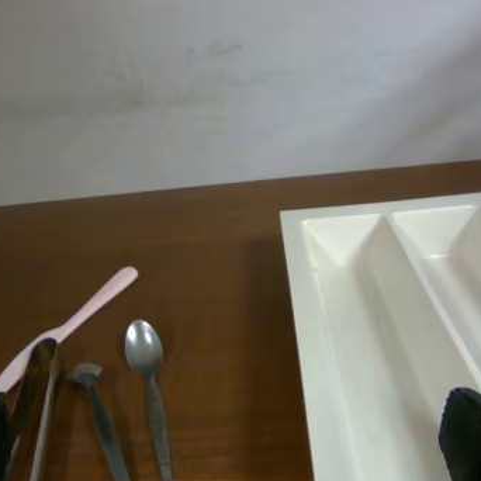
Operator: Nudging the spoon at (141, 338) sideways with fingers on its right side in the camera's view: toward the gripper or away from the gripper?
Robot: Away from the gripper
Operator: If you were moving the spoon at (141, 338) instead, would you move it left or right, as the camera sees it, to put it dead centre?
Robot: Right
